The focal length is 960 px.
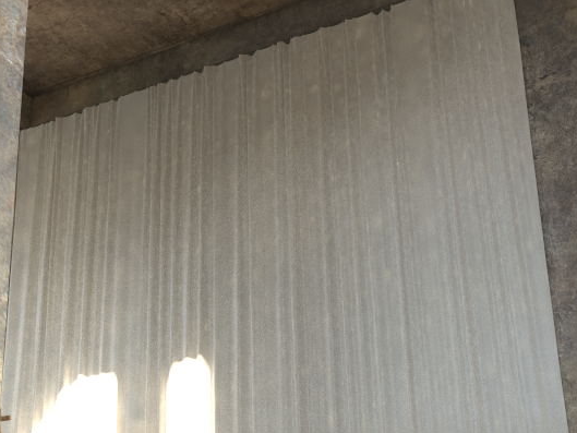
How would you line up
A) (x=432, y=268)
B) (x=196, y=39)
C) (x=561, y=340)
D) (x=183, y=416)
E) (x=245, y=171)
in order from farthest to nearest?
(x=196, y=39)
(x=245, y=171)
(x=183, y=416)
(x=432, y=268)
(x=561, y=340)

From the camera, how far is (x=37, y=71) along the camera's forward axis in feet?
48.8

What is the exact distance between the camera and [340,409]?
11.0 m

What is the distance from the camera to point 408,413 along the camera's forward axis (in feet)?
34.6

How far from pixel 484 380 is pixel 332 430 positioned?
181cm

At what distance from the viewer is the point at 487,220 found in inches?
434

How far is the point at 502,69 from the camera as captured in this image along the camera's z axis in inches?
459

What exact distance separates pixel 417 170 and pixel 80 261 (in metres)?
5.06

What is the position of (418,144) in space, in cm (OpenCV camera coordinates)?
(153, -84, 1177)

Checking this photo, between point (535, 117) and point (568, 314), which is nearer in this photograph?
point (568, 314)

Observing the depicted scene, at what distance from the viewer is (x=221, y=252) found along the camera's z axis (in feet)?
41.0

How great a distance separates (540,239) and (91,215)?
6371 millimetres

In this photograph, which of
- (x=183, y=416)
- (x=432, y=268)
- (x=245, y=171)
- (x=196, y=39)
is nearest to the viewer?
(x=432, y=268)

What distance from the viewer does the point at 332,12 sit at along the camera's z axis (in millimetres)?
13339

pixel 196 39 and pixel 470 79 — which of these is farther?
pixel 196 39

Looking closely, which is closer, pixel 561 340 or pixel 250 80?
pixel 561 340

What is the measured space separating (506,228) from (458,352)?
1488mm

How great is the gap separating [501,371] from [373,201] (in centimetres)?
264

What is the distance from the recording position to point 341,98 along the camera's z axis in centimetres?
1254

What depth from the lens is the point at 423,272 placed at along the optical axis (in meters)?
11.1

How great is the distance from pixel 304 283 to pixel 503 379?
108 inches

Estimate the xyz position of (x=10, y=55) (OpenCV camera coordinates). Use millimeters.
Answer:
(-998, -578, 3439)

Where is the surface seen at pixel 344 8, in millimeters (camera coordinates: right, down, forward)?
(722, -2759, 13267)
